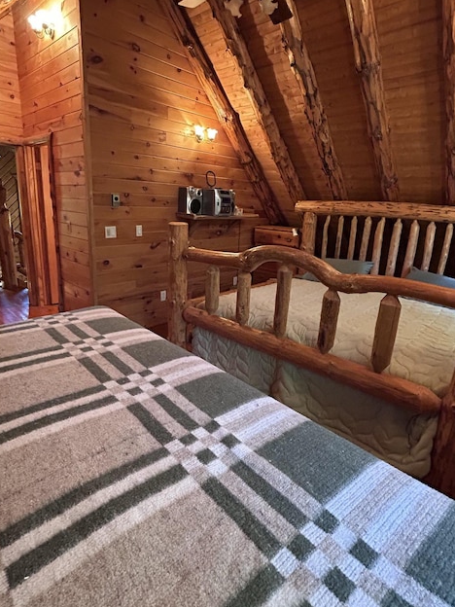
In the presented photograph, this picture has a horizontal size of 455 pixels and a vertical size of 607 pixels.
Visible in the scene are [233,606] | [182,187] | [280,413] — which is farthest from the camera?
[182,187]

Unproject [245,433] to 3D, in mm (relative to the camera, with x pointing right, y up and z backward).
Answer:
(45, -325, -865)

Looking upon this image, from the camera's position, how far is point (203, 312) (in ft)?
7.42

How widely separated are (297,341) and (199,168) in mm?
2553

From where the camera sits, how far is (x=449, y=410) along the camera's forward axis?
4.76 feet

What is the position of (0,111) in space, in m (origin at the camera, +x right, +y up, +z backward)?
(-2.36, 2.01, -3.28)

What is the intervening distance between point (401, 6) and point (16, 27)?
362 centimetres

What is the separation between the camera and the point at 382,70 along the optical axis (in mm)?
2482

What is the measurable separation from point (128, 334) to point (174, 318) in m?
0.99

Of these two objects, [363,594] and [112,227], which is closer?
[363,594]

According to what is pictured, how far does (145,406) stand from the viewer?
0.95m

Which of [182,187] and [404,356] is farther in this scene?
[182,187]

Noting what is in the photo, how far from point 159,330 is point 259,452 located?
292 centimetres

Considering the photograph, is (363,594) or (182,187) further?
(182,187)

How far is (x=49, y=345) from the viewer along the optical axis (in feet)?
4.10

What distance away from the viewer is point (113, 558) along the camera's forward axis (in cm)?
57

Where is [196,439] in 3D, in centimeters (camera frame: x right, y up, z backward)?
(-8, -33, -84)

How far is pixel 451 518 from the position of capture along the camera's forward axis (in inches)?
26.6

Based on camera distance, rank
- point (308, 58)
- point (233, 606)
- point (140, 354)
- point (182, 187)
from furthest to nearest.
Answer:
1. point (182, 187)
2. point (308, 58)
3. point (140, 354)
4. point (233, 606)

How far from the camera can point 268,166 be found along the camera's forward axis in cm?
401

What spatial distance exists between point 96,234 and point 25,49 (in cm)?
212

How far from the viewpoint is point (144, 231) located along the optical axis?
3.27m

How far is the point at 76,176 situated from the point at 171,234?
135 cm
